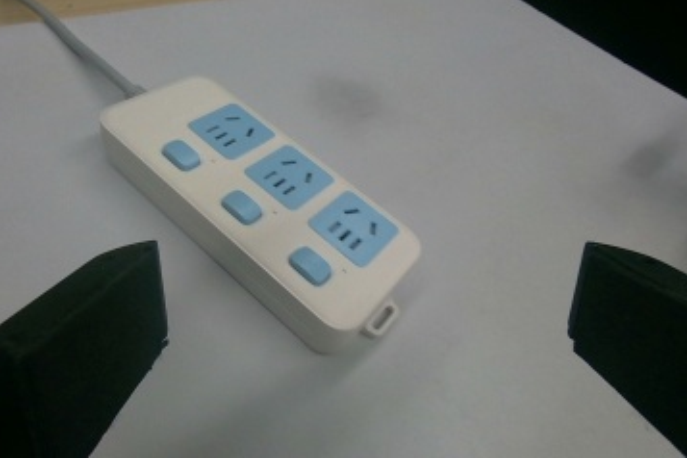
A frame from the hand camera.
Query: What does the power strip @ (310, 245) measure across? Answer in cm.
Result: Just about 7.3cm.
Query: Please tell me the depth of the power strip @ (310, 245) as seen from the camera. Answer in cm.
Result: It's roughly 18.9cm from the lens.
